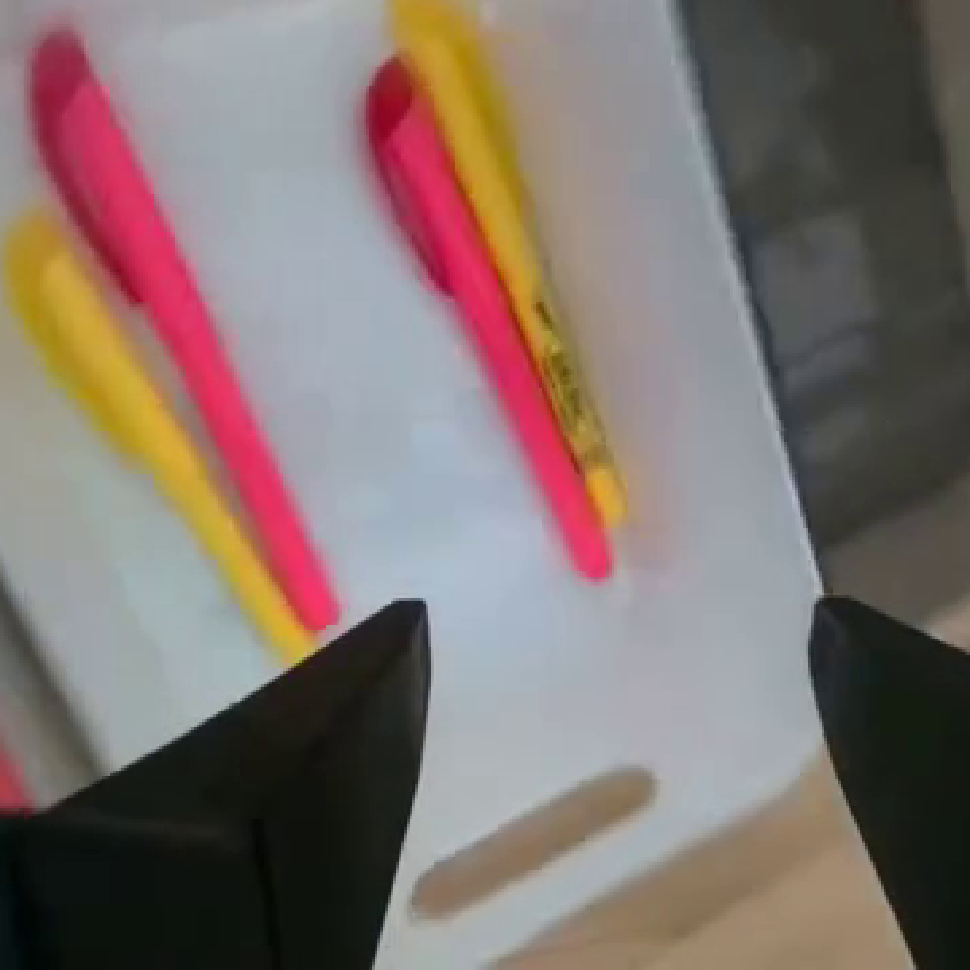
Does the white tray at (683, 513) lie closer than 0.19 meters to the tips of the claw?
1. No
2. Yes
2
